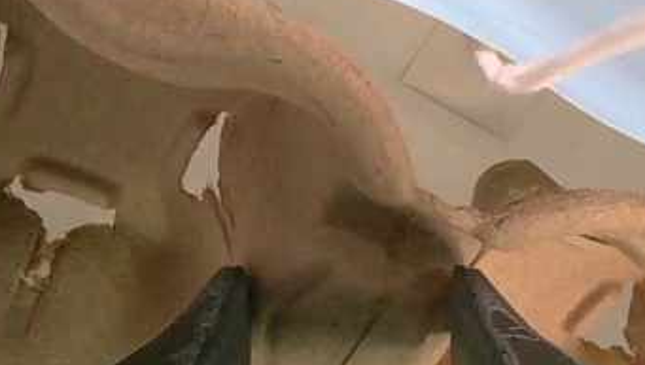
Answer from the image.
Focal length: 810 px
how much behind the spot at column 386, row 208 is the spot at column 122, row 343
2 cm

Along the viewing direction, how far away is the spot at column 388, row 288?
14 cm

Which is at less depth: the spot at column 354, row 76 or the spot at column 184, row 139?
The spot at column 354, row 76

Which is farther out, the spot at column 328, row 163 or the spot at column 337, row 360?
The spot at column 337, row 360

How far is the spot at column 184, row 139 to the spot at column 328, row 163?
3 cm

